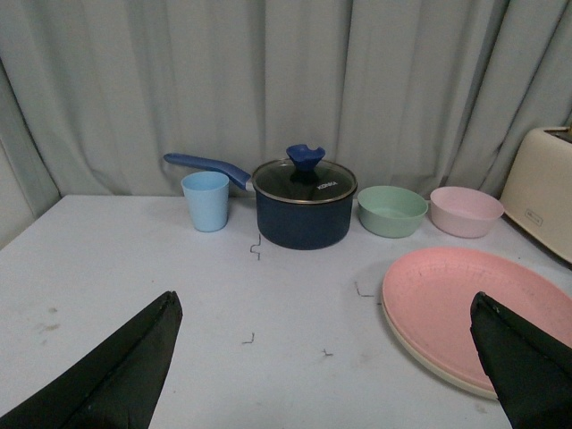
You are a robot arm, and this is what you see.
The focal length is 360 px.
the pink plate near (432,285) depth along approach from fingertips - 11.7 in
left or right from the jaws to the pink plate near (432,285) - Right
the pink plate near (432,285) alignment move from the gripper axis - Right by 7.5 in; down by 9.8 in
